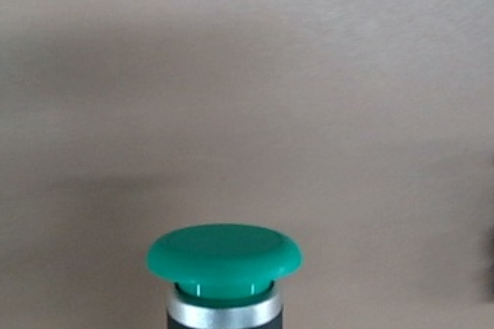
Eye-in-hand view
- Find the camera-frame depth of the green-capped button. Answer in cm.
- 13.3cm
